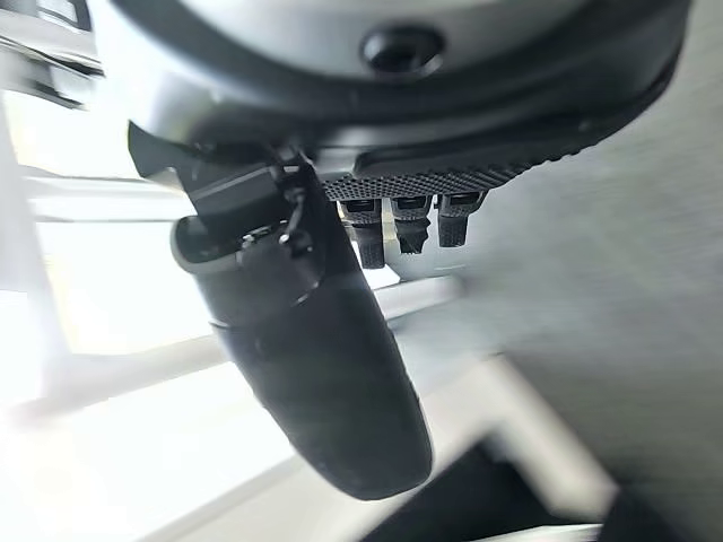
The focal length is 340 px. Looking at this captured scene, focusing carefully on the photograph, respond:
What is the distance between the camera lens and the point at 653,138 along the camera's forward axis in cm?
51.2

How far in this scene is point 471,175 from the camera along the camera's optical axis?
0.236 feet

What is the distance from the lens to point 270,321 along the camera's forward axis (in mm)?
63

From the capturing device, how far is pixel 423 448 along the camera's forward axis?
91mm

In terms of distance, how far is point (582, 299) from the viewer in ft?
1.996

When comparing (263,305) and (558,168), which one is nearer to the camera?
(263,305)

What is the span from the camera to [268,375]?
69 mm

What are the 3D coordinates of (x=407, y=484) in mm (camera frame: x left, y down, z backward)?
(-13, 56, -94)

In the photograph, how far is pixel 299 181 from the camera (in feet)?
0.198

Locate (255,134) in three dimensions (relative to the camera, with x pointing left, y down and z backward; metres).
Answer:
(0.016, -0.023, -0.054)

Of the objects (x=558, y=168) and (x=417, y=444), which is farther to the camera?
(x=558, y=168)

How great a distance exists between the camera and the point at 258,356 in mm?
67

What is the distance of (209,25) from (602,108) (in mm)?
58

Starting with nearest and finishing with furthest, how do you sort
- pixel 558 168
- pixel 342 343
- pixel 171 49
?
pixel 171 49 → pixel 342 343 → pixel 558 168

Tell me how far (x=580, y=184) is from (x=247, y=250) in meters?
0.679

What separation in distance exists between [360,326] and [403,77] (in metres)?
0.043

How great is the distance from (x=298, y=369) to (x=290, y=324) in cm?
1.1

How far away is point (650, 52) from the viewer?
0.157ft

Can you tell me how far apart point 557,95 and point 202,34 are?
0.049 metres

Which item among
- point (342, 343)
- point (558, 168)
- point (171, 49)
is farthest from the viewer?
point (558, 168)

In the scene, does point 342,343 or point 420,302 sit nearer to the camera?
point 342,343

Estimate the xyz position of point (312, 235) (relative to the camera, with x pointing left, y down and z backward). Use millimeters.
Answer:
(8, -8, -60)

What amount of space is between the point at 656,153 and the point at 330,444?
0.667 meters
